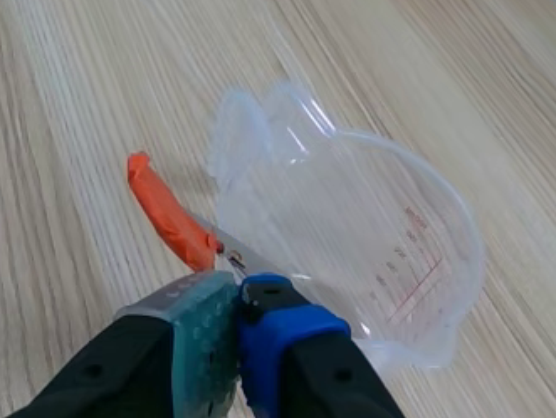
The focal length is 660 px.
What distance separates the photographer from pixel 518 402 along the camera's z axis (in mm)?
290

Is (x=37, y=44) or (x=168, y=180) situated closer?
(x=168, y=180)

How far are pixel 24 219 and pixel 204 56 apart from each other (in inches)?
5.93

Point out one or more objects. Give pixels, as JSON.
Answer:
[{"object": "clear cup", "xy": [377, 245]}]

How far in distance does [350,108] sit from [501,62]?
13.0 cm

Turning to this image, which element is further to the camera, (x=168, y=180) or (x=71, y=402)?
(x=168, y=180)

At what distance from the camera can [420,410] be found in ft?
0.913

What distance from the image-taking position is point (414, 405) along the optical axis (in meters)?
0.279

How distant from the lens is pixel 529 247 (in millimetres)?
351

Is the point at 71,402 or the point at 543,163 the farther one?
the point at 543,163

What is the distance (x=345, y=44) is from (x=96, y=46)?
5.98 inches

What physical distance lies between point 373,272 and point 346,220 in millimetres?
27

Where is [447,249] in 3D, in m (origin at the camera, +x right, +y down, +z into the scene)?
(0.061, 0.015, 0.236)

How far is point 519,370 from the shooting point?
0.301 m

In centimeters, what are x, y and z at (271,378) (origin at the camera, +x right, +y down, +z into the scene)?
(-0.1, 2.7, 10.4)

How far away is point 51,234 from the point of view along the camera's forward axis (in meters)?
0.301

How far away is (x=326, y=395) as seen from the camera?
0.272ft

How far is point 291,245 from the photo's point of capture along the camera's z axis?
29.6 cm
